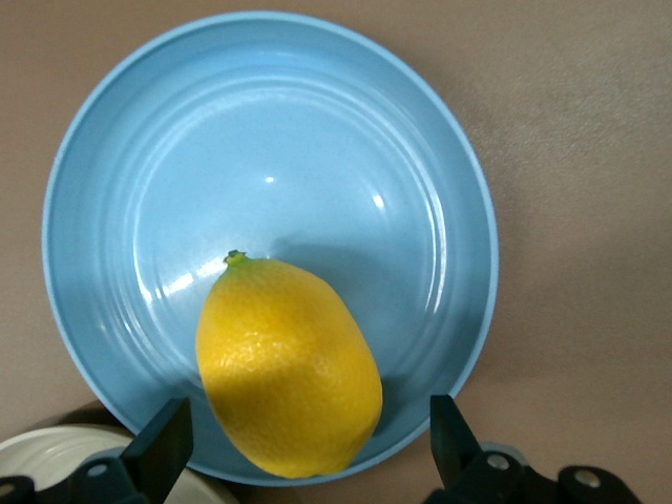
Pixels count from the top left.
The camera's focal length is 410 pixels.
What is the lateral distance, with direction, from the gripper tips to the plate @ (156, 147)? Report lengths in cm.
left by 7.3
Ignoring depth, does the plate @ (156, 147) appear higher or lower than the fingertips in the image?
higher
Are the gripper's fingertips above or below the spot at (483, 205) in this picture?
below
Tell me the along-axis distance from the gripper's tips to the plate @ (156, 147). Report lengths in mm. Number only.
37
